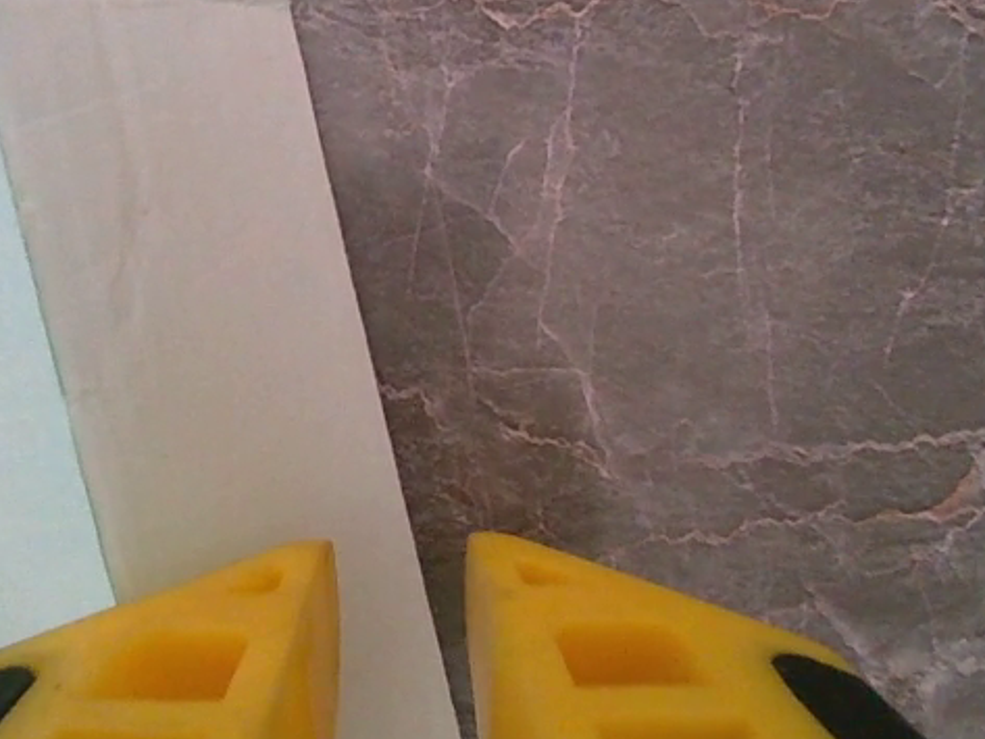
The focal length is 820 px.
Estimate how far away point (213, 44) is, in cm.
10.5
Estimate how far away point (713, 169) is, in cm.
10.6
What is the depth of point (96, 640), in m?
0.069
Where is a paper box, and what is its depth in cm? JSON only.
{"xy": [157, 292], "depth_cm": 10.5}
